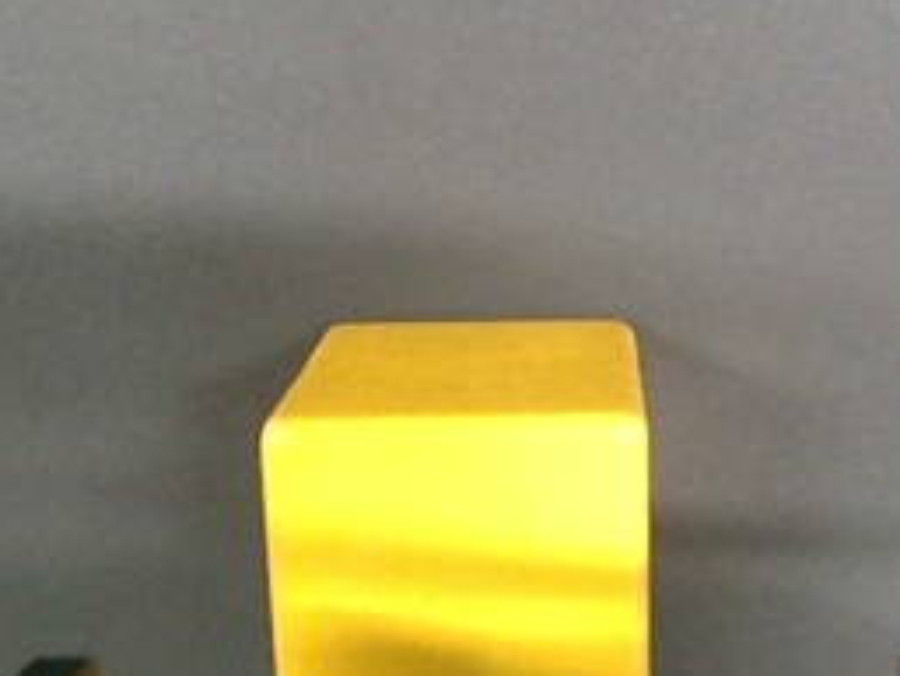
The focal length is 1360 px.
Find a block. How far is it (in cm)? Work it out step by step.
Pixel: (464, 541)
Edge pixels: (265, 546), (650, 537)
Apparent span = √((650 - 265)² + (546 - 537)²) = 385 px
Physical span ≈ 4.9 cm
Depth = focal length · physical span / apparent span = 1360 · 4.9 / 385 = 17.3 cm
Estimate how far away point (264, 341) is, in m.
0.222
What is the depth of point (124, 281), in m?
0.220
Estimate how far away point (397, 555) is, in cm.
17.4
